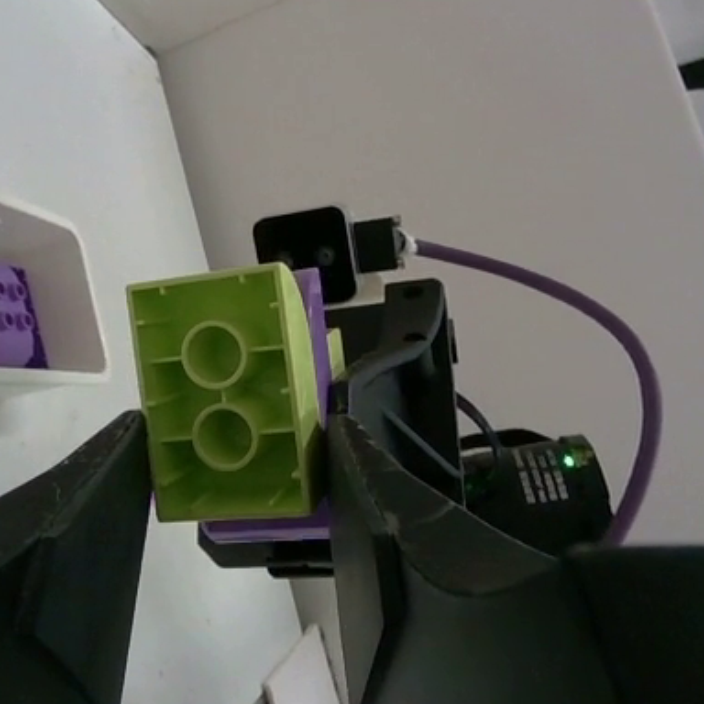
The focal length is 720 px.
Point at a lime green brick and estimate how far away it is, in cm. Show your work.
Location: (222, 338)
Opposite edges: (213, 274), (245, 517)
Size in pixels = sqrt((245 - 213)^2 + (517 - 274)^2) = 245 px
Physical size: about 4.7 cm
Distance = focal length * physical size / size in pixels = 720 * 4.7 / 245 = 13.8 cm
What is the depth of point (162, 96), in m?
0.849
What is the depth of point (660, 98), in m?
0.743
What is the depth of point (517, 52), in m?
0.783
